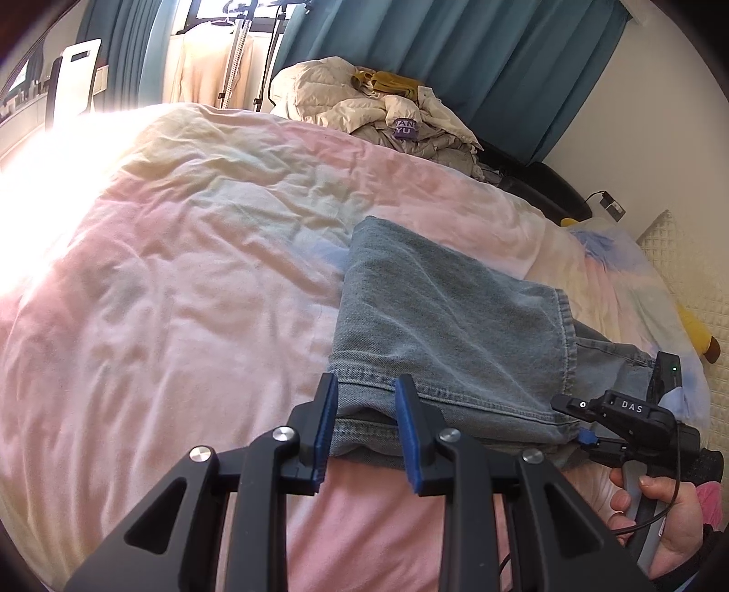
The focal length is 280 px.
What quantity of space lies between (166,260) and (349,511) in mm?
248

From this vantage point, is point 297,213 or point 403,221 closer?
point 297,213

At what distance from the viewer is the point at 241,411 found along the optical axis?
159 mm

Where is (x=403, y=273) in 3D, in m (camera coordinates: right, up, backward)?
(0.035, 0.033, -0.244)

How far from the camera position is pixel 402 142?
0.870 meters

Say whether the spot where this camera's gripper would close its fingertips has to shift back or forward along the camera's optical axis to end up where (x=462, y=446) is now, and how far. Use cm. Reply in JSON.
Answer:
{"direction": "back", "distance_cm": 5.9}

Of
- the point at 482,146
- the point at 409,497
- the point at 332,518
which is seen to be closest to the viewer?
the point at 332,518

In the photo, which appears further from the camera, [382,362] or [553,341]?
[553,341]

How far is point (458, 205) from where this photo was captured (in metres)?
0.463

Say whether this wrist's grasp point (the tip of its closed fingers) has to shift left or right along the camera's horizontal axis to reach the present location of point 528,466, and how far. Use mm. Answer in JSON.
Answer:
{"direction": "right", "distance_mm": 47}

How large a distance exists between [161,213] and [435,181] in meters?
0.457

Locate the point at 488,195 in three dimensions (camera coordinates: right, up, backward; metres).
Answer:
(0.275, 0.255, -0.539)

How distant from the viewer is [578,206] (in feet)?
3.643

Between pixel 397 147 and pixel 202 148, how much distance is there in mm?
761

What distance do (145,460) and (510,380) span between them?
0.295m

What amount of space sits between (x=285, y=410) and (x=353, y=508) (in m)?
0.080

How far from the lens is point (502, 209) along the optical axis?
52.8cm

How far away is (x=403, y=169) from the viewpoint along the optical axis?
1.504 feet

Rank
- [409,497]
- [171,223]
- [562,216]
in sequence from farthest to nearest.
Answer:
[562,216], [171,223], [409,497]

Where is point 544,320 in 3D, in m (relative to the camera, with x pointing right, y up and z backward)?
(0.210, -0.011, -0.276)

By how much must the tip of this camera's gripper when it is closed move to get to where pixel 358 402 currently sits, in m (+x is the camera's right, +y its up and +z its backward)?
(-0.003, -0.019, -0.028)

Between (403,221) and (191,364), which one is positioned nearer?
(191,364)

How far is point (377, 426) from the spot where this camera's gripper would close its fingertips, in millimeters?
48

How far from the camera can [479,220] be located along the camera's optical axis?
0.456 m

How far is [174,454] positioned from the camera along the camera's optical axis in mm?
125

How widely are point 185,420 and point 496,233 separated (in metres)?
0.516

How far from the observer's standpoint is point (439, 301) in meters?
0.251
